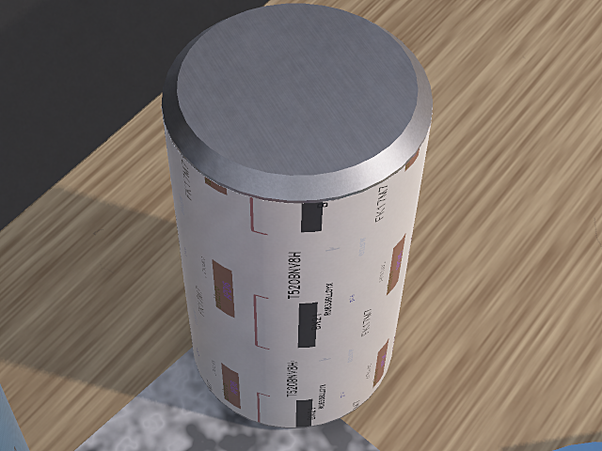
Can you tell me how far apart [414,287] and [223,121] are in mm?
141

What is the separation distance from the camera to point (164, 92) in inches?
9.98

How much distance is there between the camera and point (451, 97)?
0.419m

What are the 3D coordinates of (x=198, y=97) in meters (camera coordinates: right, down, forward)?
(-0.024, -0.030, 0.248)

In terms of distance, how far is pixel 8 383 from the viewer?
1.109 ft

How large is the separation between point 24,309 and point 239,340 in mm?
101

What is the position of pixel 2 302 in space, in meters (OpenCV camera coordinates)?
(-0.102, 0.026, 0.357)

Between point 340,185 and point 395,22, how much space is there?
227 millimetres

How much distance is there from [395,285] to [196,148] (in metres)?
0.078

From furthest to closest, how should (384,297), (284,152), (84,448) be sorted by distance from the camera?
(84,448) > (384,297) > (284,152)

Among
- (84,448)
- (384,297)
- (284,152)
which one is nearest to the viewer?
(284,152)

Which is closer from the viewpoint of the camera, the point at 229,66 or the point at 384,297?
the point at 229,66

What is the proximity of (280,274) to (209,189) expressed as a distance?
0.101 feet

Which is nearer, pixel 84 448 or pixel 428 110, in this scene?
pixel 428 110

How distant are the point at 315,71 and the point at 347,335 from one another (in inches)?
3.00

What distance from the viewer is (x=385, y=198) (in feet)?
0.806

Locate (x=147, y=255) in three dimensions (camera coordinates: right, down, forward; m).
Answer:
(-0.054, 0.010, 0.370)

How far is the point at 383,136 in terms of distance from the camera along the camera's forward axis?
241mm

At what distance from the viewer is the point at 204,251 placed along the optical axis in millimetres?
266

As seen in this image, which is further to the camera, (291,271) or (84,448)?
(84,448)

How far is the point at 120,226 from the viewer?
1.237ft

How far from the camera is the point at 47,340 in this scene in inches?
13.70

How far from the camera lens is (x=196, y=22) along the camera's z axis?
87.3 cm
